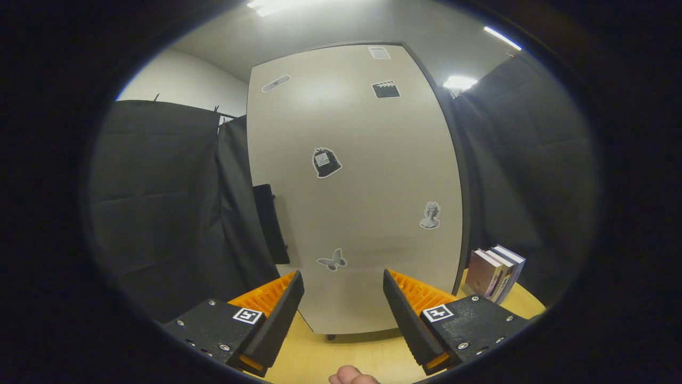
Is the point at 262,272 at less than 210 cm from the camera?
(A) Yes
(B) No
(A) Yes
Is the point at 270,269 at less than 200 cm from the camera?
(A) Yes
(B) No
(A) Yes
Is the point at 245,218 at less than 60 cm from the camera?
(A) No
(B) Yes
(A) No
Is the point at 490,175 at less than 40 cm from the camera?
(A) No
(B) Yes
(A) No
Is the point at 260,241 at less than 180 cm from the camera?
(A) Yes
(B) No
(A) Yes
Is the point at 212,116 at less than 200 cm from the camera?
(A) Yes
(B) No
(A) Yes
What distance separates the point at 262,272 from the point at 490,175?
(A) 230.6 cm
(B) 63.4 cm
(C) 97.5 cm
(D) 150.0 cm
(D) 150.0 cm
